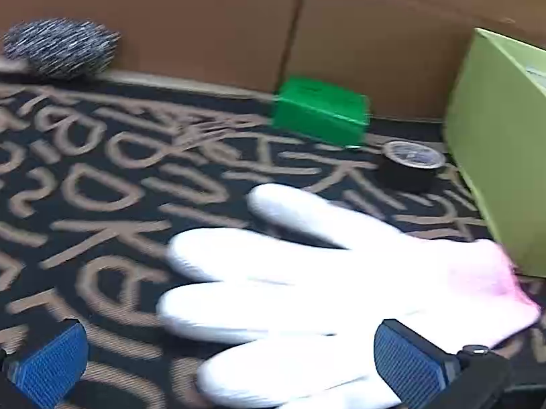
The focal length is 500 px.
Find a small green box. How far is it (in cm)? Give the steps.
Position in the image: (319, 109)
Edge pixels: (273, 100), (369, 124)
Apparent size = sqrt((369 - 273)^2 + (124 - 100)^2) = 99 px
Physical size: about 6.3 cm
Depth = focal length * physical size / apparent size = 500 * 6.3 / 99 = 31.8 cm
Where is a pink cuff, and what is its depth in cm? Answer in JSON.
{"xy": [489, 275], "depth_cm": 21.5}
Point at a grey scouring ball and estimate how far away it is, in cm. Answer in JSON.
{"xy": [60, 47], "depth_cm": 30.8}
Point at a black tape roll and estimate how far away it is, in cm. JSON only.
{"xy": [412, 162], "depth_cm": 28.6}
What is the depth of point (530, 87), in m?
0.248
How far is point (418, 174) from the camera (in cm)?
28.5
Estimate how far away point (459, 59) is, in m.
0.348
